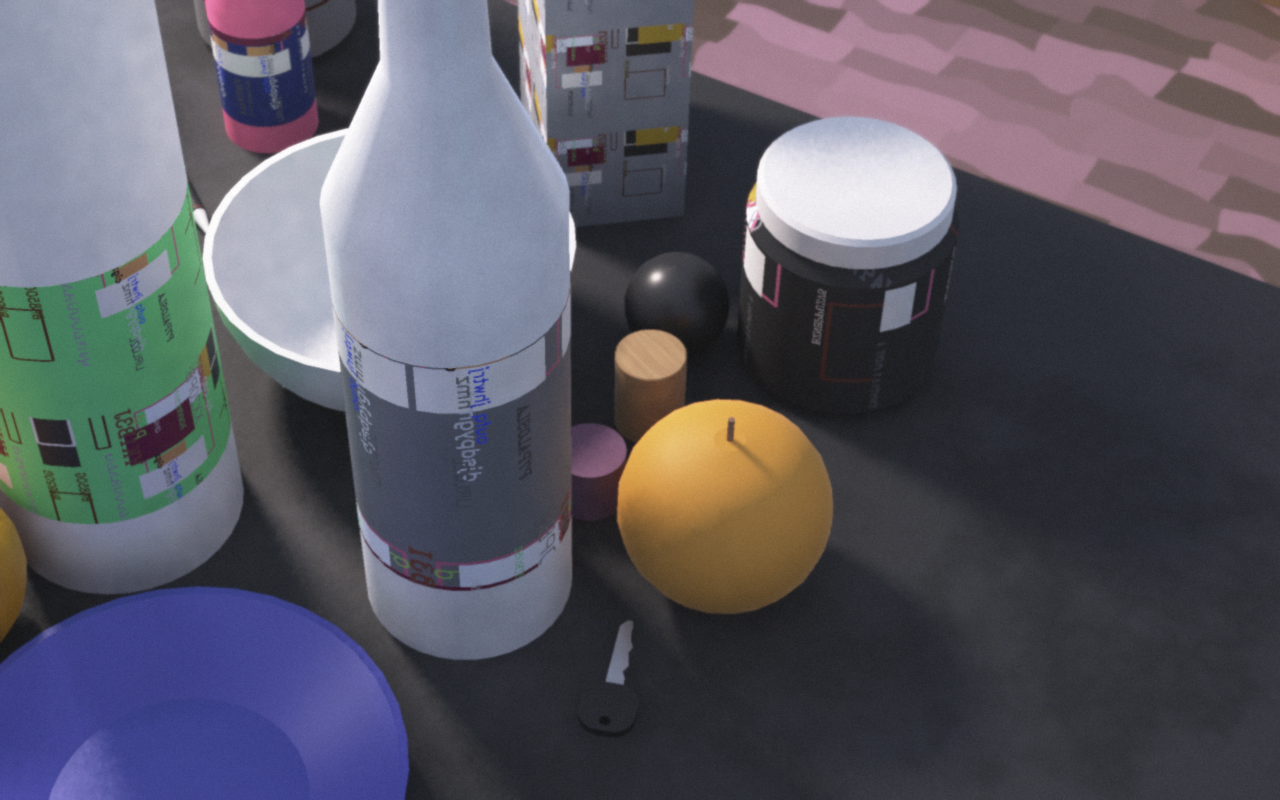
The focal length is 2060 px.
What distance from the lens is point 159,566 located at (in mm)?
753

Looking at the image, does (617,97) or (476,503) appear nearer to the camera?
(476,503)

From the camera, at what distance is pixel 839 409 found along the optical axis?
817 millimetres

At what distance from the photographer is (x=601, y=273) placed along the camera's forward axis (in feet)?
2.89

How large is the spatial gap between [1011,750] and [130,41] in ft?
1.24

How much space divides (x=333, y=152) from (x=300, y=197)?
23mm

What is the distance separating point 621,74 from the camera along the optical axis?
0.84m

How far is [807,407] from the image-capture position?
0.82 meters

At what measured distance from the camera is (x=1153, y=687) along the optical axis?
73.8cm

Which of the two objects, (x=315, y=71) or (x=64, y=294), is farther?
(x=315, y=71)

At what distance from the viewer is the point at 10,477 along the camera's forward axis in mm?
722

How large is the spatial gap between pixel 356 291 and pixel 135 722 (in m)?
0.19

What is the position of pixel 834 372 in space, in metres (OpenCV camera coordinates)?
(0.076, -0.011, 0.802)

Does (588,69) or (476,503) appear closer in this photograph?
(476,503)

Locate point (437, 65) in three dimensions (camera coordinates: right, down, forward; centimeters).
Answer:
(-5.6, -9.3, 57.5)

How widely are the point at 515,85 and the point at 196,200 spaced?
0.16 metres

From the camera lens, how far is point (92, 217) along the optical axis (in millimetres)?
633
